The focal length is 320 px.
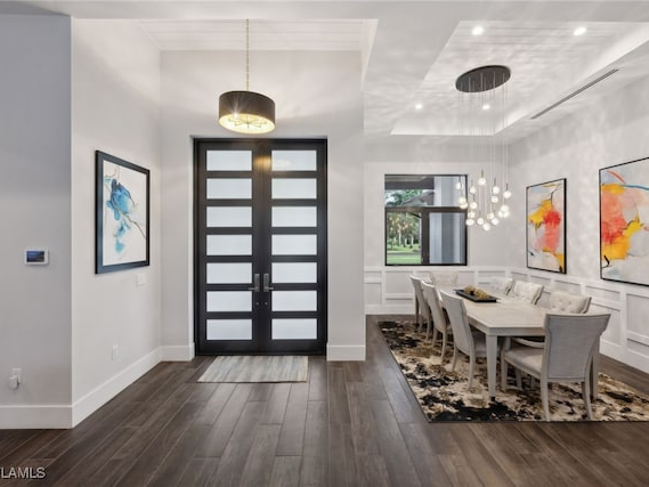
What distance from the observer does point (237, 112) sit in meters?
3.21

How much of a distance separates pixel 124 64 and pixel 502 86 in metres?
4.60

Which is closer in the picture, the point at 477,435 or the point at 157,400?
the point at 477,435

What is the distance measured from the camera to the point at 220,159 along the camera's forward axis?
413 cm

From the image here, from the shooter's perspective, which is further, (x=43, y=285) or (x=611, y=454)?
(x=43, y=285)

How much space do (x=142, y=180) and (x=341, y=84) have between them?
2533 mm

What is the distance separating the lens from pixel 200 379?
3444 millimetres

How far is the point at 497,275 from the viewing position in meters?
6.24

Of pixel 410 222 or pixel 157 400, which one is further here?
pixel 410 222

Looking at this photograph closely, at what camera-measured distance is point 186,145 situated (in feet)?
13.0

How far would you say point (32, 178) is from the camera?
2.56m

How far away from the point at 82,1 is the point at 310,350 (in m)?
3.92

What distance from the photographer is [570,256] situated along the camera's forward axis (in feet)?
15.4

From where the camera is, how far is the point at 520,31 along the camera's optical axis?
10.4 ft

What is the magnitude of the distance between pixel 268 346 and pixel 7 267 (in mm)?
2589

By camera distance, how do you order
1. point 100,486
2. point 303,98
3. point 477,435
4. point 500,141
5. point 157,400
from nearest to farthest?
point 100,486
point 477,435
point 157,400
point 303,98
point 500,141

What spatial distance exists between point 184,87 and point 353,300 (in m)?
3.30

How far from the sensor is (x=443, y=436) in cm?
238

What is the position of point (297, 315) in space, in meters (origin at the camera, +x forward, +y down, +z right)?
(4.11, 0.92, -0.34)

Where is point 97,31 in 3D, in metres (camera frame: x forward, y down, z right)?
(2.87, -1.86, -1.98)

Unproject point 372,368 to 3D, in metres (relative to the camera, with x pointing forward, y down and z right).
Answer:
(3.66, 1.43, 0.55)

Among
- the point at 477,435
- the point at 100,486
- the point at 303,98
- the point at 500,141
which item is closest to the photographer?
the point at 100,486

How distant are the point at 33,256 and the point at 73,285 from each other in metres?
0.36
